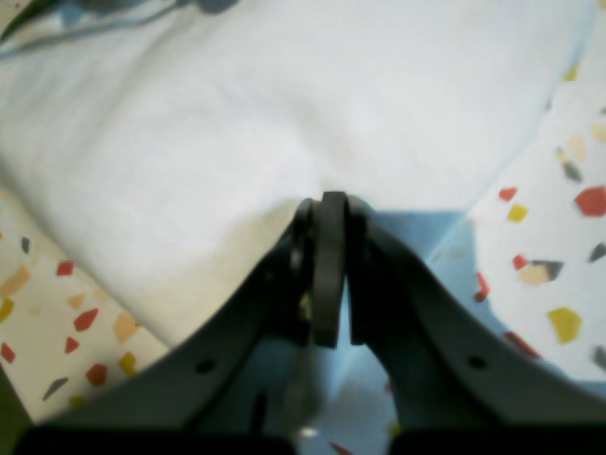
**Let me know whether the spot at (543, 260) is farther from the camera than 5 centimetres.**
yes

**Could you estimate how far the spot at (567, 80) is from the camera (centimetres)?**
about 14.3 centimetres

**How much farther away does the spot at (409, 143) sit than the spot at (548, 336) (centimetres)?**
about 2.6 centimetres

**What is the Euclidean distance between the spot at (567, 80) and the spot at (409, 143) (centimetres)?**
about 7.8 centimetres

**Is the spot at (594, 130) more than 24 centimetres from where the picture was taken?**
no

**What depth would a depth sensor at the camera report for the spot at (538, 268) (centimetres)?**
about 12.7 centimetres

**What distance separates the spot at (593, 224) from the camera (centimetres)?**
about 12.6 centimetres

